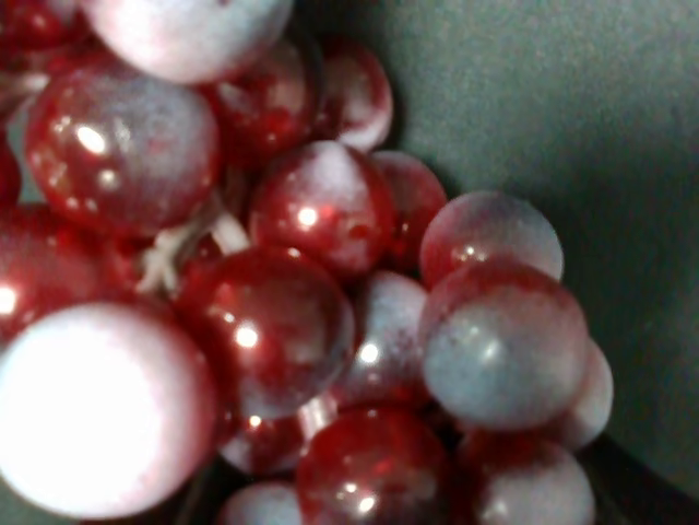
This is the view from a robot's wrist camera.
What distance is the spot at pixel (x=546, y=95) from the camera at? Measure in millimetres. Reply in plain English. I'd say 116 millimetres.
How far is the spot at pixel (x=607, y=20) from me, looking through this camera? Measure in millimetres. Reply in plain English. About 113 millimetres.
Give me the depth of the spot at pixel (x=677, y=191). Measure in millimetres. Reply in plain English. 123 millimetres or so.
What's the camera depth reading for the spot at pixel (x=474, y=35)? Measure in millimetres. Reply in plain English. About 113 millimetres.
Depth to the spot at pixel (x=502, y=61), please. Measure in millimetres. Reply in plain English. The depth is 114 millimetres.
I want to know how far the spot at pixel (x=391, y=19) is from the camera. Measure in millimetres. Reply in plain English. About 111 millimetres from the camera.
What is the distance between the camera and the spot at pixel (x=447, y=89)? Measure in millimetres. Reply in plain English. 115 millimetres, roughly.
